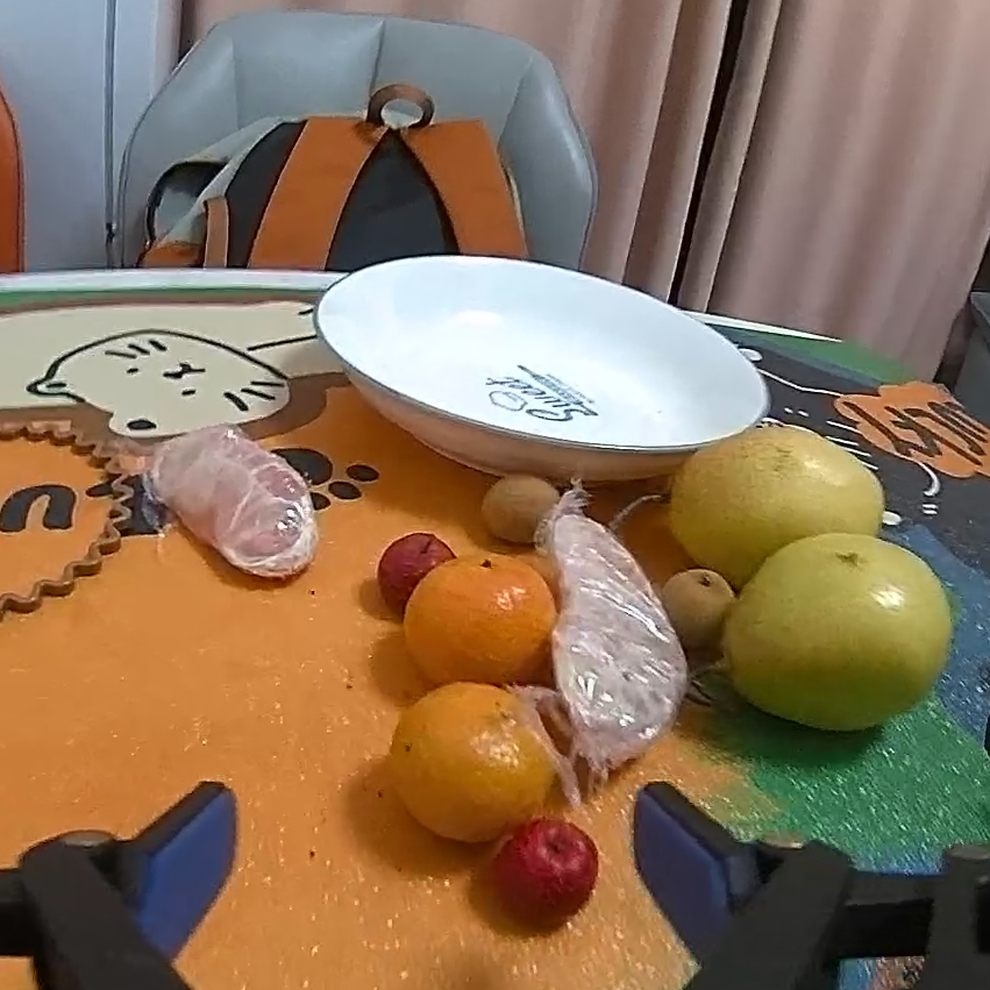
So if the backpack located at (321, 191) were to go to where the white plate located at (541, 370) is, what's that move in the camera's left/right, up/down and forward/back?
A: left: 15.9 centimeters, up: 25.0 centimeters, back: 29.2 centimeters
B: right: 15.9 centimeters, up: 25.0 centimeters, back: 29.2 centimeters
C: right: 15.9 centimeters, down: 25.0 centimeters, back: 29.2 centimeters
D: left: 15.9 centimeters, down: 25.0 centimeters, back: 29.2 centimeters
C
Does the orange located at (470, 759) come in narrower than 2 centimeters?
A: Yes
B: No
B
The orange located at (470, 759) doesn't move, so does the white plate located at (541, 370) have to travel farther from the camera or closer to the camera to get to it?
A: closer
B: farther
A
Across the image, toward the backpack located at (321, 191), which way does the orange located at (470, 759) need to go? Left or right?
A: left
B: right
A
Compared to the orange located at (470, 759), which way vertically is the backpack located at (321, 191) in the image, down or up?
A: up
B: down
A
